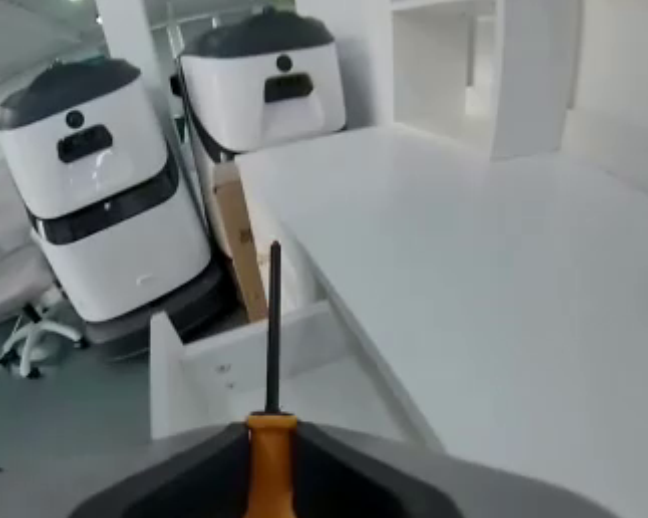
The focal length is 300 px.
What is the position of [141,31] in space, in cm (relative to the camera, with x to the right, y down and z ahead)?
(-83.5, -113.2, 111.7)

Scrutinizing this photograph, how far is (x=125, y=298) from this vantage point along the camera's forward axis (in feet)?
3.148

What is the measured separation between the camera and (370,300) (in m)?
0.244

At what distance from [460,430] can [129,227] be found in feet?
3.485

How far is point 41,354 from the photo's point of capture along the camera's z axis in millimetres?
1003

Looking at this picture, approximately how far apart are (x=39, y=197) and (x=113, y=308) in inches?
18.55

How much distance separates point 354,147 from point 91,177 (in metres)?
0.788

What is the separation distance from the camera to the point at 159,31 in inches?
175.10

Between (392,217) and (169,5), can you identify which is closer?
(392,217)

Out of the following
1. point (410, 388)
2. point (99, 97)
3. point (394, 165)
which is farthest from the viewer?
point (99, 97)

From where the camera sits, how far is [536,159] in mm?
495

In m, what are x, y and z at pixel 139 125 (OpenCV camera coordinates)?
(-0.568, -0.434, 0.809)

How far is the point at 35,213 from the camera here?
2.274ft

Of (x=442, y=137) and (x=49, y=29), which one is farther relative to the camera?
(x=49, y=29)

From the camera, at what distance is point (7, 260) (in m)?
0.989

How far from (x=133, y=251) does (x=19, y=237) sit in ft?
2.592

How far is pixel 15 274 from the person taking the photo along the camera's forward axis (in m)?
0.903

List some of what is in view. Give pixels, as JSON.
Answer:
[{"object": "thin black shaft", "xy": [273, 324]}]
